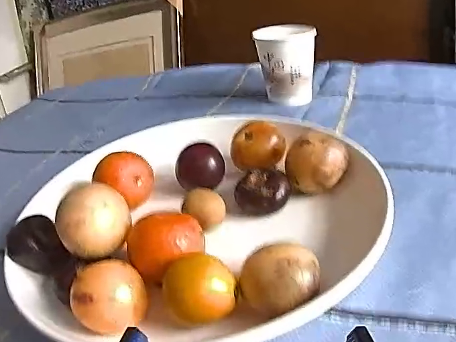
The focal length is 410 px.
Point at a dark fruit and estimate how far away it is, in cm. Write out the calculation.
Position in the image: (263, 192)
Edges: (234, 192), (290, 192)
Apparent size = 290 - 234 = 56 px
True size ≈ 3.8 cm
Depth = focal length * true size / apparent size = 410 * 3.8 / 56 = 27.8 cm
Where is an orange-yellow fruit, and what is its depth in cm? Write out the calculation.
Position in the image: (199, 286)
Edges: (162, 288), (235, 288)
Apparent size = 235 - 162 = 73 px
True size ≈ 3.5 cm
Depth = focal length * true size / apparent size = 410 * 3.5 / 73 = 19.7 cm
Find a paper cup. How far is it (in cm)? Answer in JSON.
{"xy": [285, 47], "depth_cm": 41.7}
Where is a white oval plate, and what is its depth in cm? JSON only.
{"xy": [345, 225], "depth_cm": 25.6}
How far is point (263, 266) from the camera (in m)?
0.197
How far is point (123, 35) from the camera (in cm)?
125.6
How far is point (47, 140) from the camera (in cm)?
48.3
